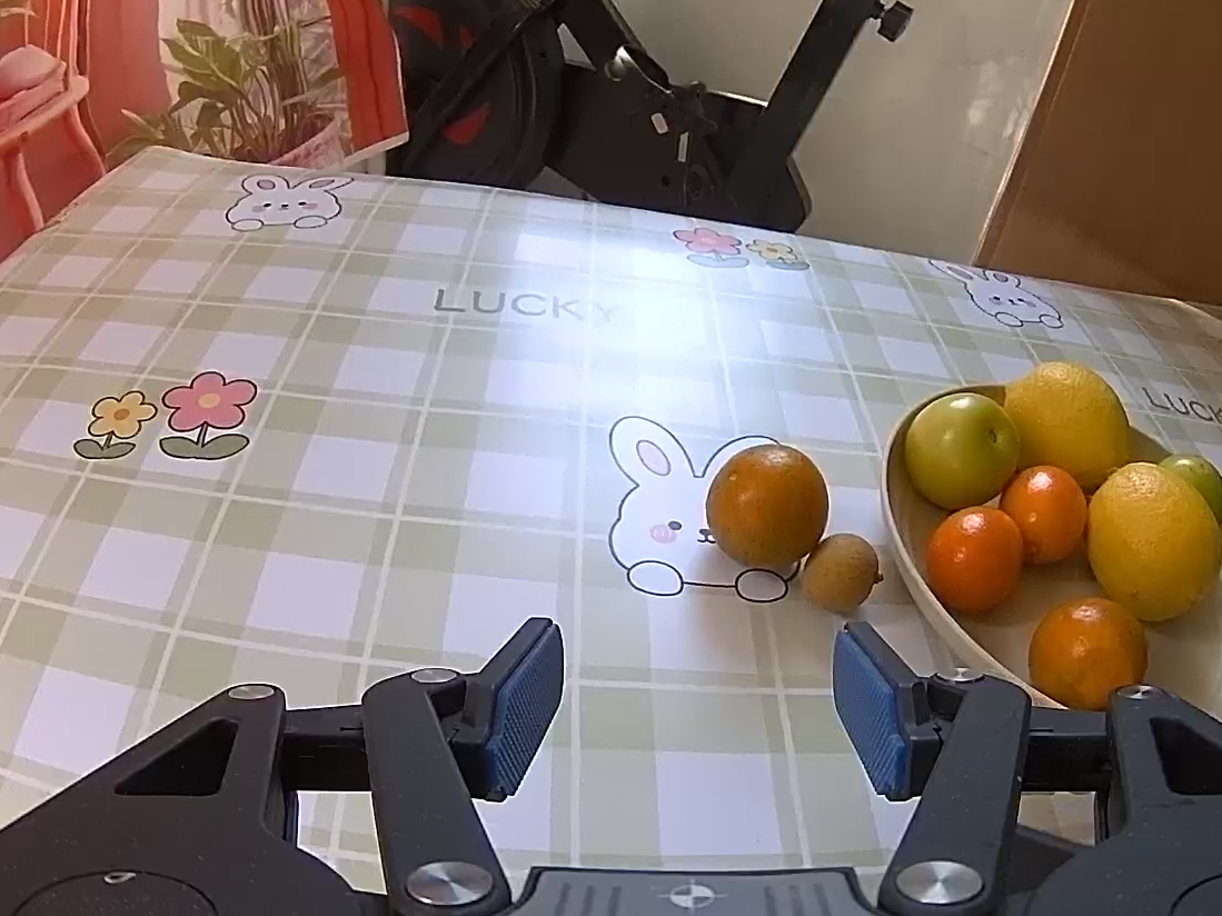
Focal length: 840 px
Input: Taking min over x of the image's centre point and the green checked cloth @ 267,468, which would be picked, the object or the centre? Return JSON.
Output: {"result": "the object"}
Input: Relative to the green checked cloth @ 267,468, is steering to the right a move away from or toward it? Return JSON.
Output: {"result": "away from"}
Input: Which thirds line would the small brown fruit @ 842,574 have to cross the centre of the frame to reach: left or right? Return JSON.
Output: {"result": "left"}
